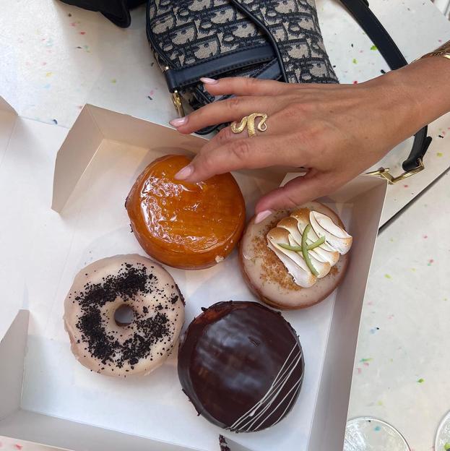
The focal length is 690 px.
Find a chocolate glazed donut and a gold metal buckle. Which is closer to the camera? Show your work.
Chocolate glazed donut: at (241, 366), depth ≈ 51.2 cm
Gold metal buckle: at (400, 177), depth ≈ 56.3 cm
Depths: 51.2 < 56.3
Answer: chocolate glazed donut
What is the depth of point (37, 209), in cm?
55.5
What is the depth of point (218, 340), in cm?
51.5
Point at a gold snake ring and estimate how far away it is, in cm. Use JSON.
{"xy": [251, 124], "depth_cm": 47.5}
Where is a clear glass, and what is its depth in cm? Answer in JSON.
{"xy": [373, 436], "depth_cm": 55.1}
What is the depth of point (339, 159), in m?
0.47
